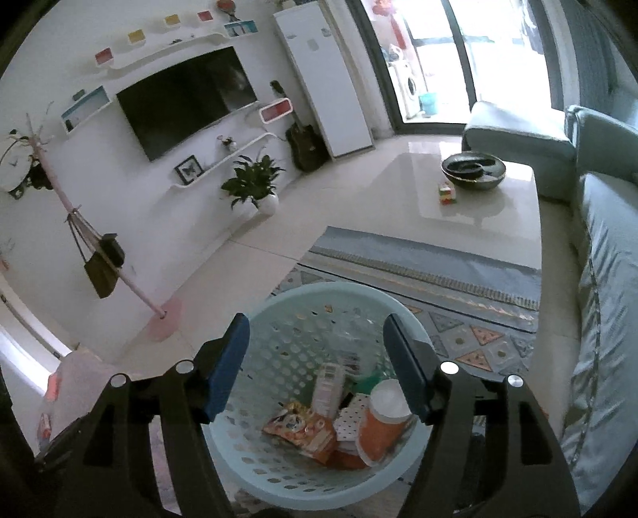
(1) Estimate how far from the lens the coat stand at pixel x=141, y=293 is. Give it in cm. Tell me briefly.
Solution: Approximately 131.3 centimetres.
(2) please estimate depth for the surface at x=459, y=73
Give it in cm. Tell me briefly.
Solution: 163.0 centimetres from the camera.
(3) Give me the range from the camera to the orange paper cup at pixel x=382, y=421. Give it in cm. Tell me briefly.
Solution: About 20.5 centimetres.
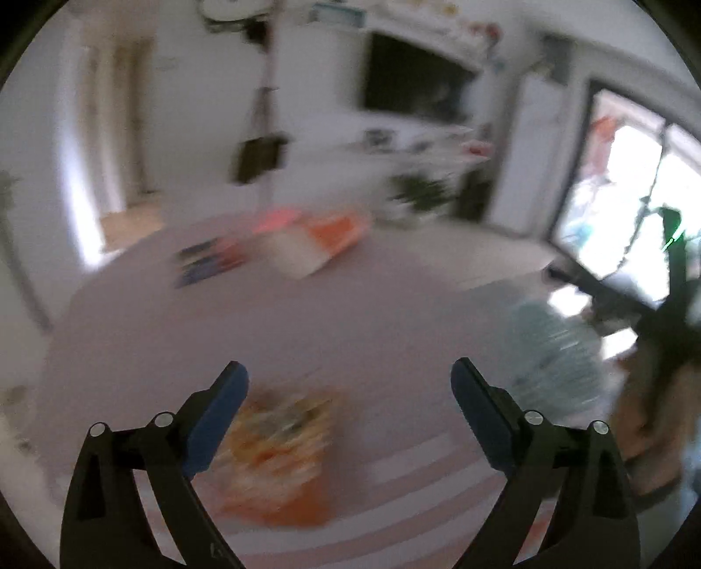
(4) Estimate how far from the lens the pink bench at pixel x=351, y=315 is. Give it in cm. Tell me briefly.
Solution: Approximately 27.3 centimetres.
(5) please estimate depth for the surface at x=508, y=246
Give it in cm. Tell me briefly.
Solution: 217.1 centimetres from the camera.
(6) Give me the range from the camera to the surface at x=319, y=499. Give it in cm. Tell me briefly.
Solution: About 13.9 centimetres.
